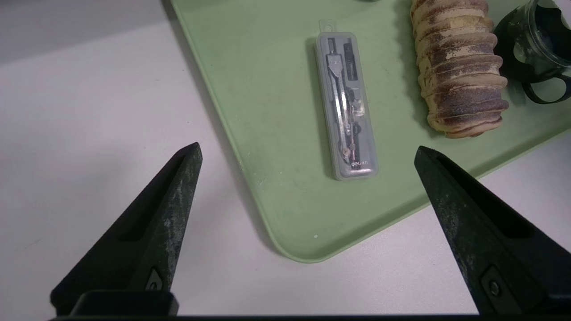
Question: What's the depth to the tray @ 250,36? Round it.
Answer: 24 cm, roughly.

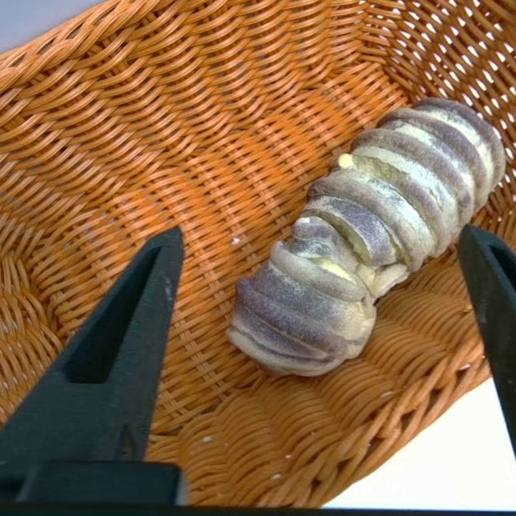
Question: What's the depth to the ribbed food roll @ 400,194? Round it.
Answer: 20 cm, roughly.

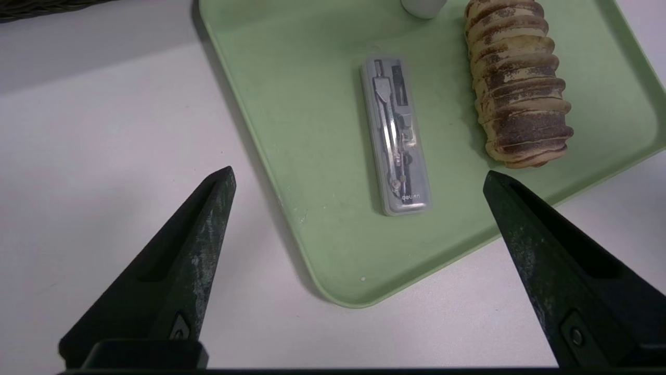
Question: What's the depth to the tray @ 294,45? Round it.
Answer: 26 cm, roughly.

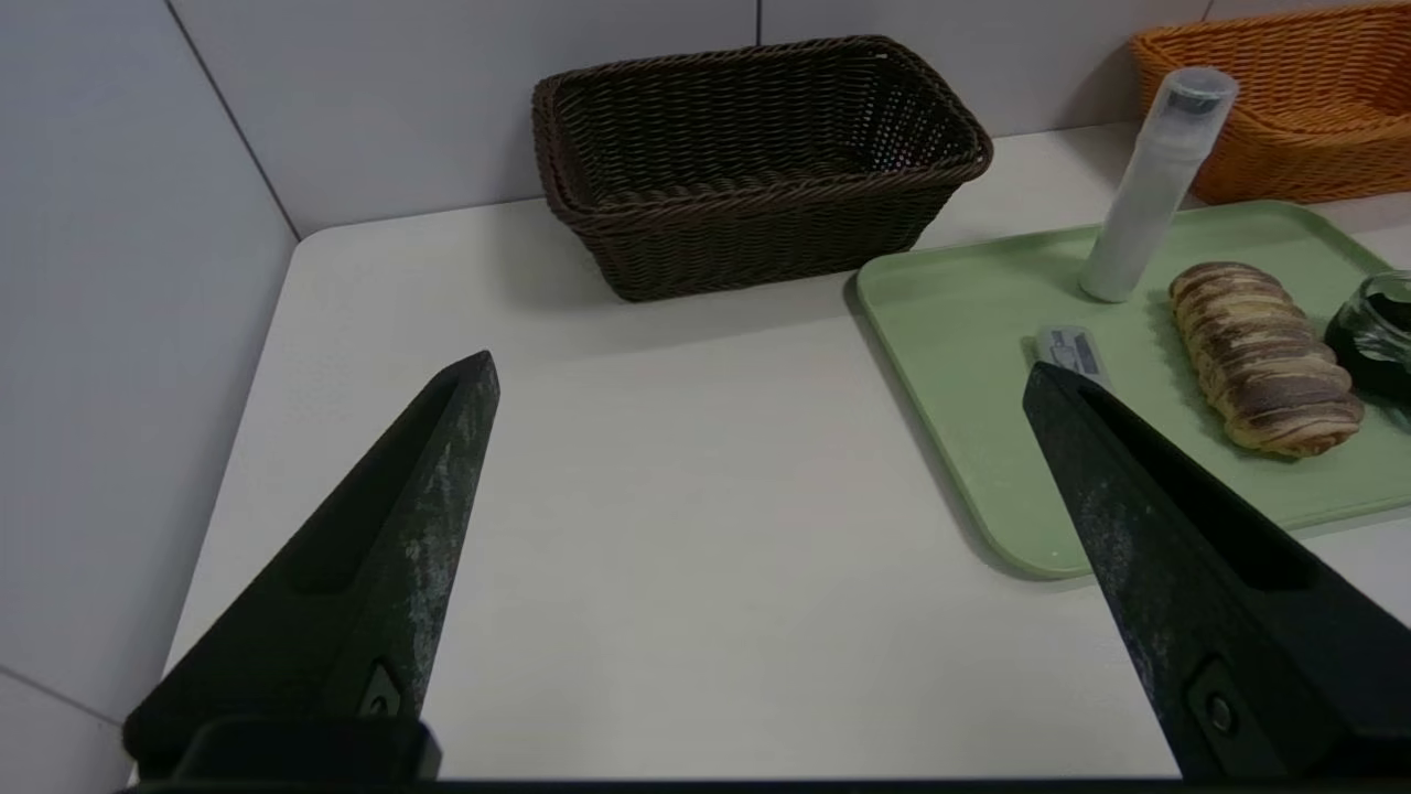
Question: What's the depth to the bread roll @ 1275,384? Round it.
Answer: 40 cm, roughly.

